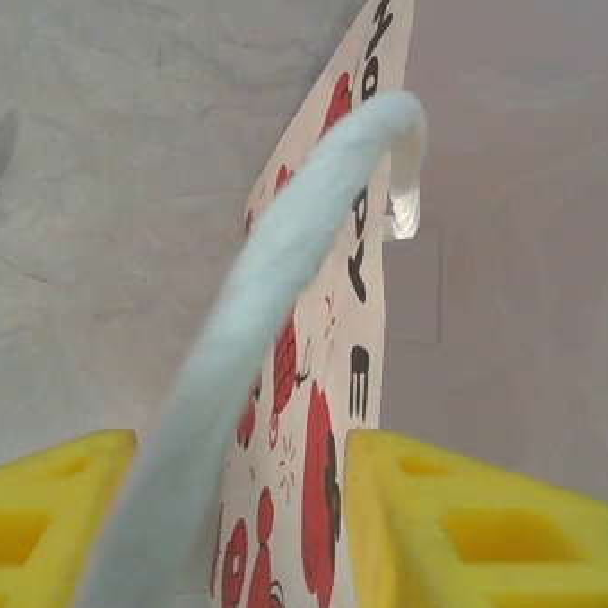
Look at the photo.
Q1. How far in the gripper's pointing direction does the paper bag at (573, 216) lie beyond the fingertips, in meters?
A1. 0.180 m

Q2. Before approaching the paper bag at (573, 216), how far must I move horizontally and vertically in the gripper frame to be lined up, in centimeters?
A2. Right: 13.3 cm; down: 5.5 cm

